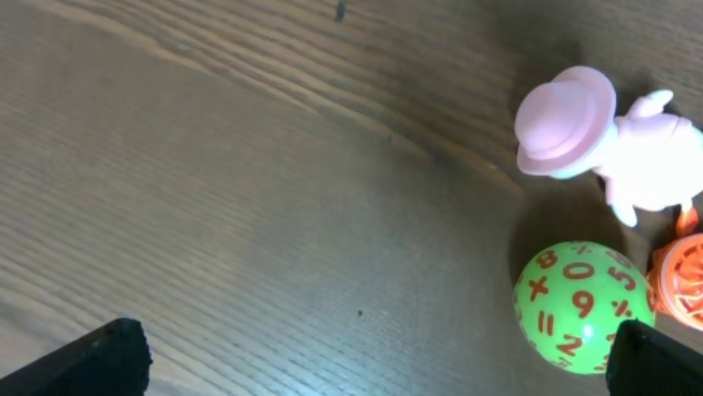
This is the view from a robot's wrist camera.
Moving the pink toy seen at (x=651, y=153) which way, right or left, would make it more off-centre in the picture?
Right.
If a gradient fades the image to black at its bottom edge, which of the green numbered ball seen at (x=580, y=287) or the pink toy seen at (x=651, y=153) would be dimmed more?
The green numbered ball.
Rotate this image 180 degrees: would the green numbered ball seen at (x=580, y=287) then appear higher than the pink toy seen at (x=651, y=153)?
Yes.
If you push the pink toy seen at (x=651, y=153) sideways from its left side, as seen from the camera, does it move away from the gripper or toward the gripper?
Away from the gripper.
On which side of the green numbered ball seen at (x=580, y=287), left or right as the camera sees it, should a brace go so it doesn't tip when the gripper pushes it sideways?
Right.
